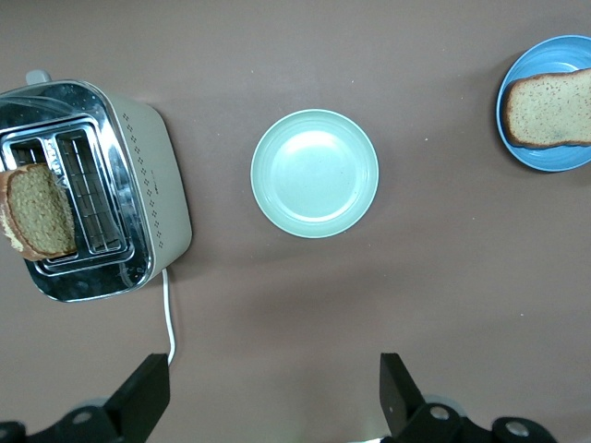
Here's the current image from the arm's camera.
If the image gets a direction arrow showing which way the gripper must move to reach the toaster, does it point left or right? Left
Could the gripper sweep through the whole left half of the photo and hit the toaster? Yes
